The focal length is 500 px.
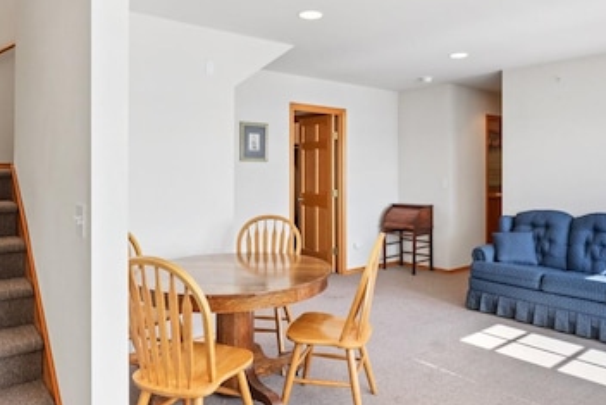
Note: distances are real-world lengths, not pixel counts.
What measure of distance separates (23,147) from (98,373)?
1.39 meters

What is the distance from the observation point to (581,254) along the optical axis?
4.31 m

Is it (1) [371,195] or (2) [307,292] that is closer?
(2) [307,292]

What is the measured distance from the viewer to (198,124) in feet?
12.7

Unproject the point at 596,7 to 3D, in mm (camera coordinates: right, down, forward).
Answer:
(1992, -1321, 3265)

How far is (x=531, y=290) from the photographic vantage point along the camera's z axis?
4.19 m

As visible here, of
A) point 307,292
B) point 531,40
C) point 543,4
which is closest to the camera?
point 307,292

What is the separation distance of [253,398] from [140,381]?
2.73 ft

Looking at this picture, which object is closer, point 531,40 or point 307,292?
point 307,292

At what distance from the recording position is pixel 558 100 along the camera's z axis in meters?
4.87

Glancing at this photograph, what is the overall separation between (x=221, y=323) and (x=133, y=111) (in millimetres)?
1657

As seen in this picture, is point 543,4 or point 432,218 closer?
point 543,4

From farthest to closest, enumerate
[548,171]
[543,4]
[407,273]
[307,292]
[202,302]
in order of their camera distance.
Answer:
[407,273] → [548,171] → [543,4] → [307,292] → [202,302]

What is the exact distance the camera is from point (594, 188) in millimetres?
4645

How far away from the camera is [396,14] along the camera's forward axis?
11.4 feet

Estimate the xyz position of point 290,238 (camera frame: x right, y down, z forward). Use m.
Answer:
(-0.09, 0.26, 3.68)

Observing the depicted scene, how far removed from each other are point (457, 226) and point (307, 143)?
7.18 feet

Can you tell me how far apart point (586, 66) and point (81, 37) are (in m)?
4.62

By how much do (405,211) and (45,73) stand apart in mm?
5040

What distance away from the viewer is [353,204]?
6.32 metres

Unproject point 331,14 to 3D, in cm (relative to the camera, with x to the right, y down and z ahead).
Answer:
(21, -133, 349)

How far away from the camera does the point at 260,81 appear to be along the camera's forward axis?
5410 mm

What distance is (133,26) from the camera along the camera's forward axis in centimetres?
355
